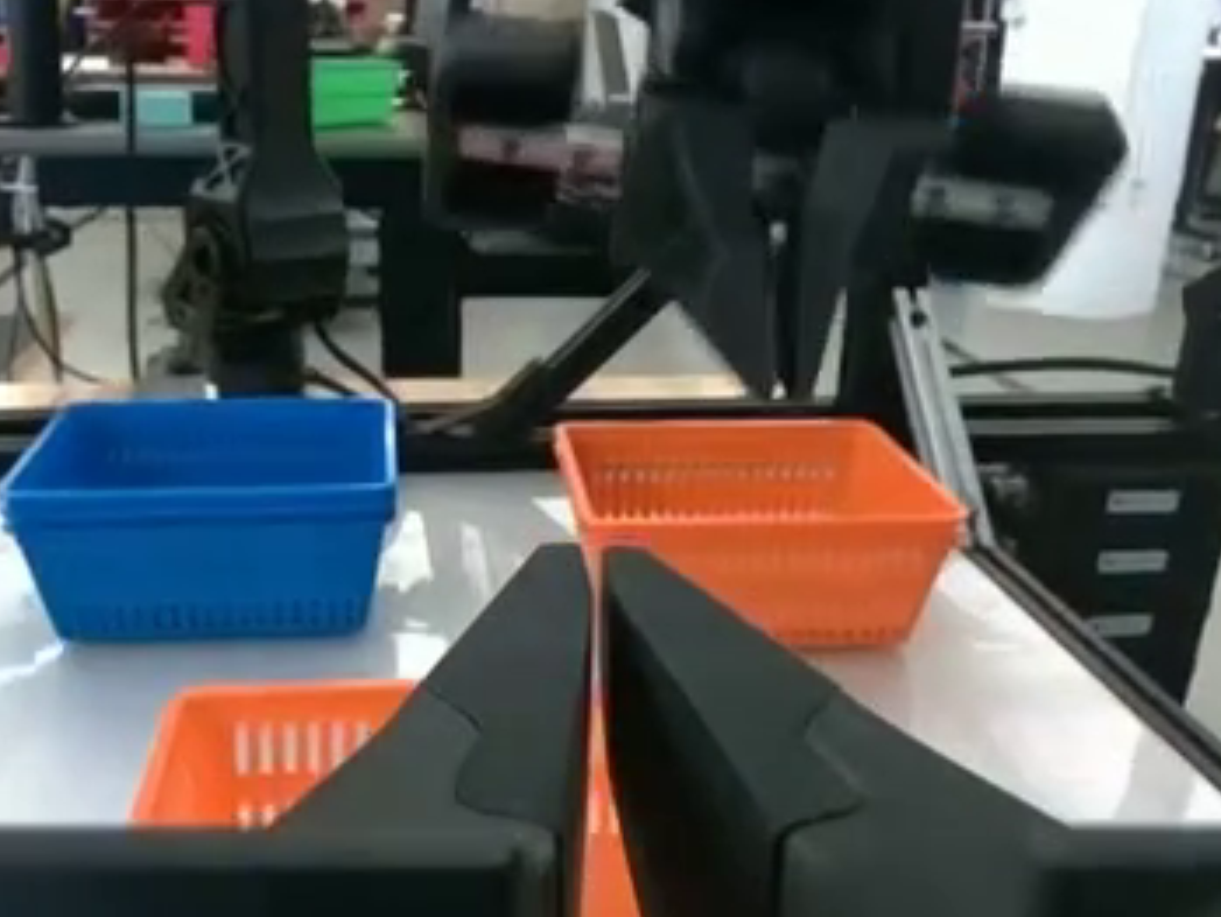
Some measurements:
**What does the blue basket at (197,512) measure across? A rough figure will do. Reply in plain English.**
I'd put it at 144 millimeters.

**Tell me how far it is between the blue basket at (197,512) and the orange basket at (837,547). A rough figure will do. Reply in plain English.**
246 millimeters or so.

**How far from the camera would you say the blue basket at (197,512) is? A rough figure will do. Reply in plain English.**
The depth is 426 millimeters.

